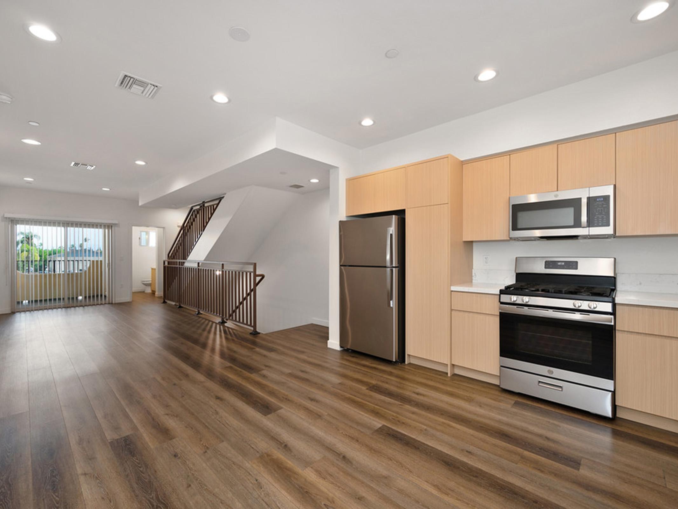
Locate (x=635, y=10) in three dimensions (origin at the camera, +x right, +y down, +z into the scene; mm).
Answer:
(1835, -1511, 1954)

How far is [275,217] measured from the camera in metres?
6.59

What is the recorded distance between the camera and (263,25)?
2064mm

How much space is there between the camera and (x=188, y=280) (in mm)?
6818

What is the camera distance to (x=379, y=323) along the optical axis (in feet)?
12.0

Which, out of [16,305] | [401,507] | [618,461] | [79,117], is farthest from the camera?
[16,305]

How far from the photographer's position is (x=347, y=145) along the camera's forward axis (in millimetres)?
4263

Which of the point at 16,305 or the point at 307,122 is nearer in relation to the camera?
the point at 307,122

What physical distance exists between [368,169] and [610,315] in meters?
3.03

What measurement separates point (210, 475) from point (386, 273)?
96.2 inches

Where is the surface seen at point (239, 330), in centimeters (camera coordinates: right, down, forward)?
(-167, 127, 523)

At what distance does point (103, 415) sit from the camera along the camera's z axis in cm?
240

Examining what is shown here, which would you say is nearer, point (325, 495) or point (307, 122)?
point (325, 495)

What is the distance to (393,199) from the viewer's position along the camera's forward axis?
3730 mm

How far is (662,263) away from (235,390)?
149 inches

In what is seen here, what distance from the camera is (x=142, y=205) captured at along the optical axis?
23.7 feet

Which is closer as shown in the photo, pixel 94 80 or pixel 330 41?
pixel 330 41

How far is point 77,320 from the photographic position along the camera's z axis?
5831 millimetres

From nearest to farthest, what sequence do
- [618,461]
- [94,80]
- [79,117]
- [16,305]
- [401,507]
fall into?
1. [401,507]
2. [618,461]
3. [94,80]
4. [79,117]
5. [16,305]

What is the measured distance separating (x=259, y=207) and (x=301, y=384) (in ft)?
12.6

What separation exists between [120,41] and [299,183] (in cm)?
315

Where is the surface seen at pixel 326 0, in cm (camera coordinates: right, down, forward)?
(-7, -153, 188)

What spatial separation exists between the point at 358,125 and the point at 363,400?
9.57ft
